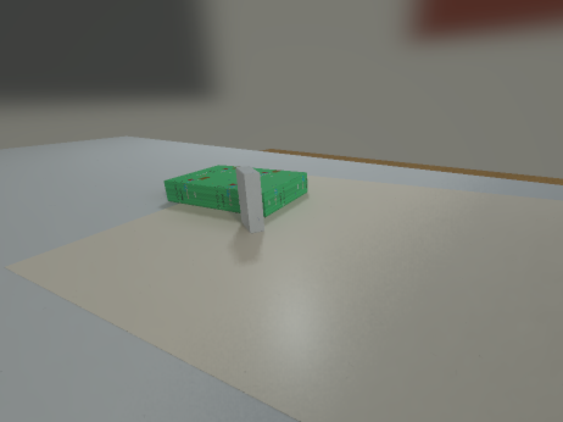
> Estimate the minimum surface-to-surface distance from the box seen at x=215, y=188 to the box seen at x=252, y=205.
Approximately 0.4 inches.
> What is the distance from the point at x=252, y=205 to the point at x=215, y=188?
Approximately 3.6 inches.
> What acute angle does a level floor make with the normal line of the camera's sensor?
Approximately 20°.
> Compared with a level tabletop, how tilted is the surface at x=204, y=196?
Approximately 90°.
